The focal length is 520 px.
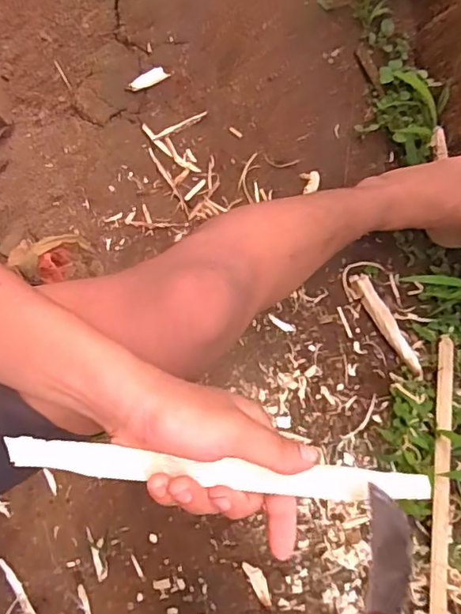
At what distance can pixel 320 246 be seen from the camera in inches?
20.04

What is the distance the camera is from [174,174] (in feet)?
2.133

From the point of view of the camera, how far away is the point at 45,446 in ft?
1.060

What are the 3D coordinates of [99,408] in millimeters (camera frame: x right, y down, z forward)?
(-83, 58, 316)

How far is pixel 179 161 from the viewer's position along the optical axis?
654 millimetres

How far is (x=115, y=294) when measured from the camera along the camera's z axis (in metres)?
0.359

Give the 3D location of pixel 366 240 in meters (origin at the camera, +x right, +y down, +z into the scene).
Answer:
(0.169, -0.097, 0.725)

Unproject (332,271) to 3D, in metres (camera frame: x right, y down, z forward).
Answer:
(0.122, -0.055, 0.712)

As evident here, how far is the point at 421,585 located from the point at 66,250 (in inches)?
21.14

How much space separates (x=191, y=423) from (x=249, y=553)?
37.4 centimetres

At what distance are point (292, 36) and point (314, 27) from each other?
0.122ft

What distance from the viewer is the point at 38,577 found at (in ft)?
1.779

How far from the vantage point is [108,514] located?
1.898ft

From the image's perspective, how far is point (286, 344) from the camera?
68.1cm

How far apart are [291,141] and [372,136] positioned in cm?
11.4

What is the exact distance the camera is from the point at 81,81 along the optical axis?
0.618 m
